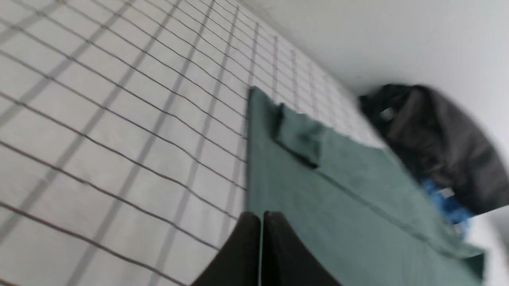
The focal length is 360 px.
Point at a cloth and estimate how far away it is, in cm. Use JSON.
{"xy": [444, 149], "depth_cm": 75.7}
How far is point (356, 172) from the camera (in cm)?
55.6
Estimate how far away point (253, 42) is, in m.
0.614
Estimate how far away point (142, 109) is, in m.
0.333
